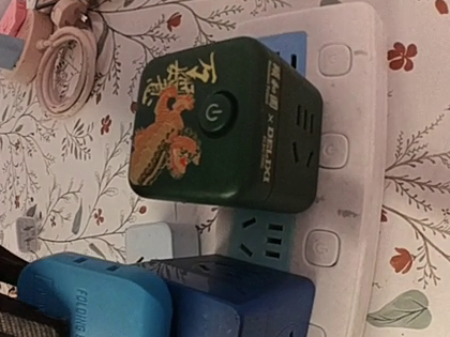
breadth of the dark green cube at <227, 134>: 72 mm
